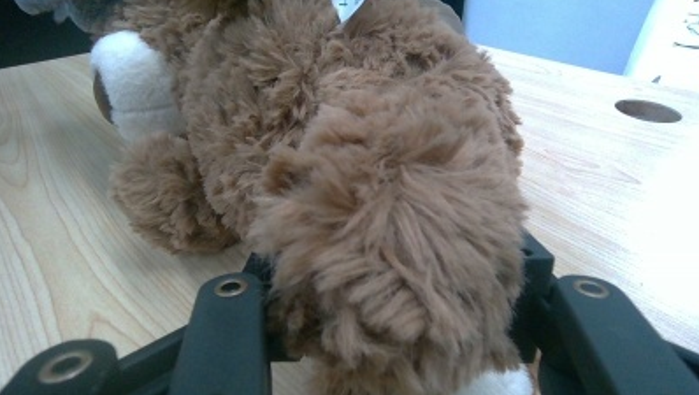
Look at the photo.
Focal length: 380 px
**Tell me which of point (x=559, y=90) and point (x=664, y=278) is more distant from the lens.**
point (x=559, y=90)

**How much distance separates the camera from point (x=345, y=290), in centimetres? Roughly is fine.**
7

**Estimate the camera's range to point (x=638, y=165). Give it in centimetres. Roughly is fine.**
26

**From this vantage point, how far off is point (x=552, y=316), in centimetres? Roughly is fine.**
7

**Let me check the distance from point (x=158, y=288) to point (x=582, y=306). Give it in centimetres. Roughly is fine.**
18

